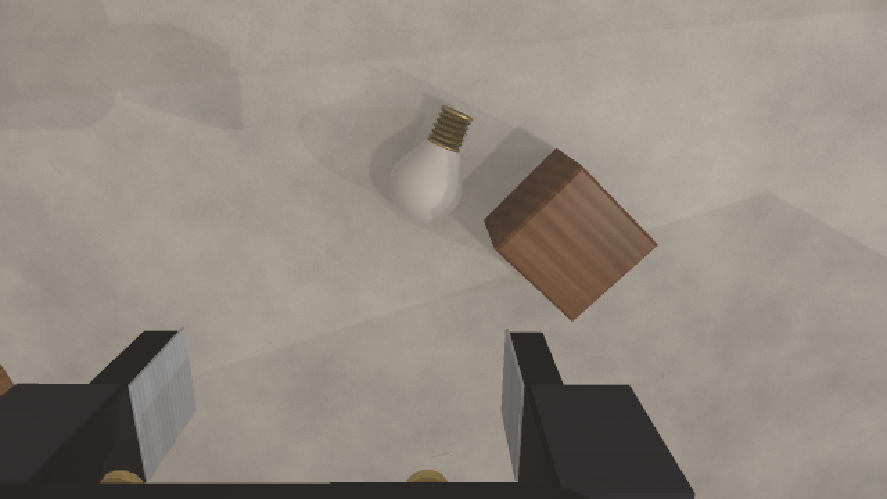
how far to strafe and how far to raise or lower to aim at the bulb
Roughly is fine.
0.02 m to the right, 0.01 m up
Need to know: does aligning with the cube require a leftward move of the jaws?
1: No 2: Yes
1
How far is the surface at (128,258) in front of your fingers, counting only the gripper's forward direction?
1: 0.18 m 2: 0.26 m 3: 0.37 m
1
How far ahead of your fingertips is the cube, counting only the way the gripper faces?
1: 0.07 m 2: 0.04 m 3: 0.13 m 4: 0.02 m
3
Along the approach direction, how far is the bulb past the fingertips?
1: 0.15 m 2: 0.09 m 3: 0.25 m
1
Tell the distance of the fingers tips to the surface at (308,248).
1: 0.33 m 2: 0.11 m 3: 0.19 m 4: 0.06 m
3
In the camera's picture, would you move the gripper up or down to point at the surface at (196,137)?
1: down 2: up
2
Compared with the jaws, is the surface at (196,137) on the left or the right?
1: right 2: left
2
